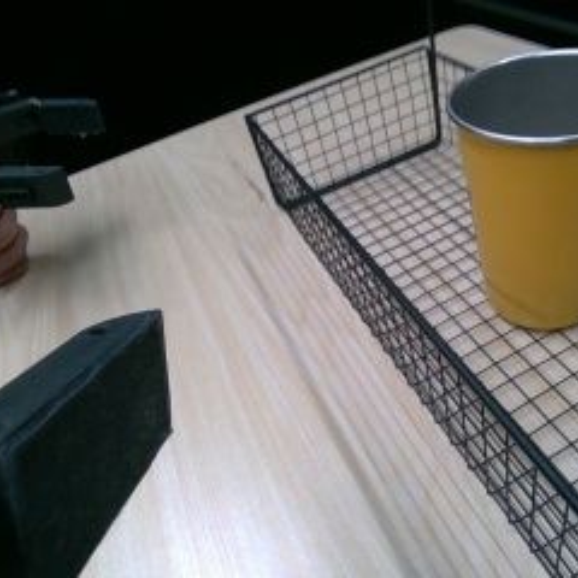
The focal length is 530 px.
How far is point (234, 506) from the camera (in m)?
0.231
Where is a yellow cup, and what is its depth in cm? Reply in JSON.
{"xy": [555, 191], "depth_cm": 19.8}
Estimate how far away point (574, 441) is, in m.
0.220
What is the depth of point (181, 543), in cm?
22.4
